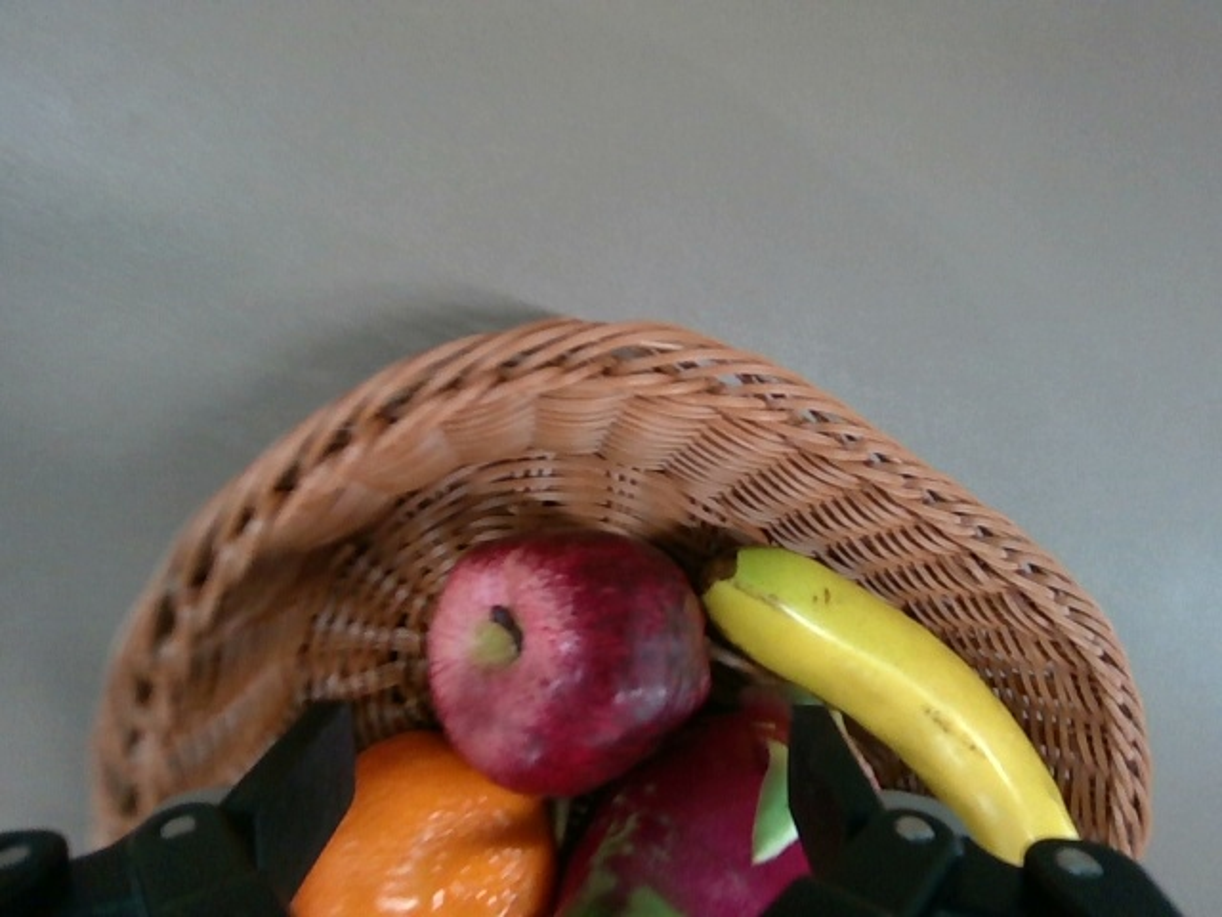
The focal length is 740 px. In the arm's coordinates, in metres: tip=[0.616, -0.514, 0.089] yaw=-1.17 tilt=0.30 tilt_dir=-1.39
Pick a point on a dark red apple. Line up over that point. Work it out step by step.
Dark red apple: at (562, 660)
Spot straight below the gripper: (556, 717)
Error right in the image: about 0.002 m
Error up in the image: about 0.013 m
Image right, in the arm's axes = (cos(yaw), sin(yaw)) = (cos(-1.17), sin(-1.17)) = (0.390, -0.921)
Image up, in the arm's axes = (-sin(yaw), cos(yaw)) = (0.921, 0.390)
Move = error right * image right + error up * image up = 0.002 * (0.390, -0.921) + 0.013 * (0.921, 0.390) = (0.013, 0.003) m
Goal = tip + move = (0.616, -0.514) + (0.013, 0.003) = (0.629, -0.511) m
Distance to move = sqrt(0.013^2 + 0.003^2) = 0.013 m
Lined up before moving (within 0.02 m)? 0.013 < 0.02, so yes
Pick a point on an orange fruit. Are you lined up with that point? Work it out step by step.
Orange fruit: at (428, 841)
Spot straight below the gripper: (556, 717)
Error right in the image: about -0.031 m
Error up in the image: about -0.036 m
Image right, in the arm's axes = (cos(yaw), sin(yaw)) = (cos(-1.17), sin(-1.17)) = (0.390, -0.921)
Image up, in the arm's axes = (-sin(yaw), cos(yaw)) = (0.921, 0.390)
Move = error right * image right + error up * image up = -0.031 * (0.390, -0.921) + (-0.036) * (0.921, 0.390) = (-0.045, 0.015) m
Goal = tip + move = (0.616, -0.514) + (-0.045, 0.015) = (0.571, -0.499) m
Distance to move = sqrt((-0.045)^2 + 0.015^2) = 0.047 m
Lined up (within 0.02 m)? 0.047 >= 0.02, so no
